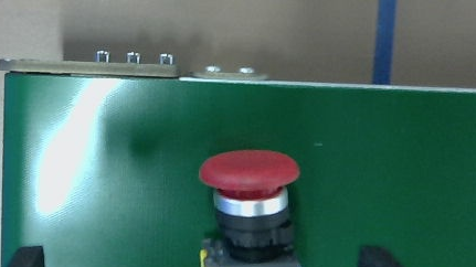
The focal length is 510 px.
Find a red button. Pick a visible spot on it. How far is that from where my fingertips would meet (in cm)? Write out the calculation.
Where the fingertips would meet: pixel (206, 256), depth ≈ 16.0 cm
Red button: pixel (245, 174), depth ≈ 21.5 cm
Ahead = object depth - fingertip depth = 21.5 - 16.0 = 5.5 cm
Right of the fingertips ≈ 2.1 cm
Down from the fingertips ≈ -1.4 cm
Distance = √(ahead² + right² + down²) = √(5.5² + 2.1² + (-1.4)²) = 6.1 cm
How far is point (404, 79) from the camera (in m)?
0.28
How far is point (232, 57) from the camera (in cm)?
28.9
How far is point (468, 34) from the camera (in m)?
0.28
